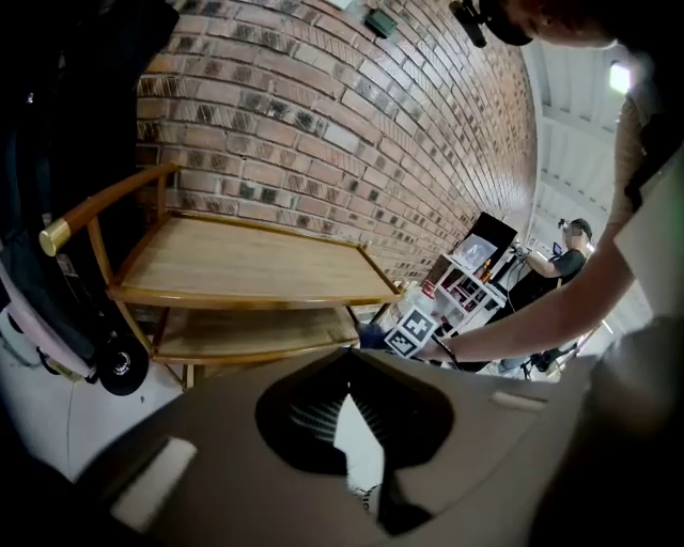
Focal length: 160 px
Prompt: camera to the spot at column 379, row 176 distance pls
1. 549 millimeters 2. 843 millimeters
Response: 1

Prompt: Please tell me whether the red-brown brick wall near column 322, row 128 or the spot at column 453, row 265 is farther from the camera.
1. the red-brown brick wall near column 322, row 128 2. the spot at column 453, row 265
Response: 2

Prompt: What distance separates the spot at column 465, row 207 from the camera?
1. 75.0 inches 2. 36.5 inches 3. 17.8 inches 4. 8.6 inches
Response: 2

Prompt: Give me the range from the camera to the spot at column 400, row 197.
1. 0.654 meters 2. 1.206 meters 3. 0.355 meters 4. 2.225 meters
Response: 1

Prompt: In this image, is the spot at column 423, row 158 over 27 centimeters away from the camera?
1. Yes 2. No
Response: 1

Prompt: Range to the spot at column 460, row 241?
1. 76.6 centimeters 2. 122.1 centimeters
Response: 2

